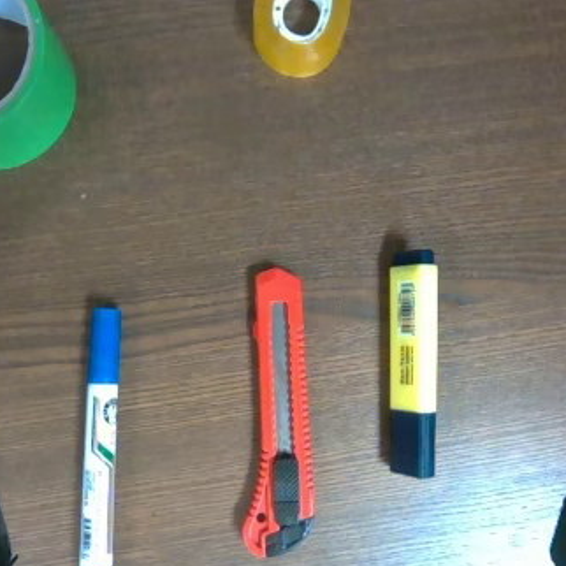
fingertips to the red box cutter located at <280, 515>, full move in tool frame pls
left 0.3 cm, then down 14.2 cm, then forward 14.8 cm

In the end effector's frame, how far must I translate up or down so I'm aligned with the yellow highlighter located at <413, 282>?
down 3.6 cm

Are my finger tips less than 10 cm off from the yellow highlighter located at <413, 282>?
no

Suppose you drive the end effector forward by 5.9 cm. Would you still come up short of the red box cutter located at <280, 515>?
yes

